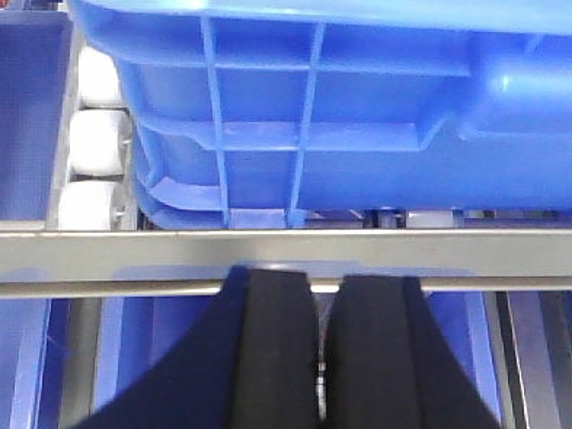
Operator: Could you tell me how far apart the steel rail at pixel <556, 256> and point <542, 25> really are? Reply in plain English.
Robot: The direct distance between the steel rail at pixel <556, 256> and point <542, 25> works out to 195 millimeters.
Operator: Could you tell me how far apart point <280, 303> and point <433, 128> really are? Reply in plain English.
Robot: The direct distance between point <280, 303> and point <433, 128> works out to 136 millimeters.
Operator: Could you tell me how far apart point <171, 410> and point <179, 39> really are? Reply in plain English.
Robot: The direct distance between point <171, 410> and point <179, 39> works out to 129 millimeters.
Operator: Could you tell me how far apart point <498, 6> and point <562, 134> really are? Reply in plain English.
Robot: The direct distance between point <498, 6> and point <562, 134> works out to 58 millimeters.
Operator: From the camera's viewpoint, is the steel rail at pixel <556, 256> closer in than point <179, 39>? (yes/no)
Robot: no
Operator: What distance is point <562, 134> from the camera at? Reply in plain English.
Robot: Judging by eye, point <562, 134> is 209 millimeters from the camera.
Operator: Hey, which is nearer the camera, point <542, 25> or point <171, 410>? Reply in plain English.
Robot: Of point <171, 410> and point <542, 25>, the one nearer the lens is point <171, 410>.
Operator: What's the depth of point <498, 6> in this frame? Reply in plain English.
Robot: Point <498, 6> sits 168 millimeters from the camera.
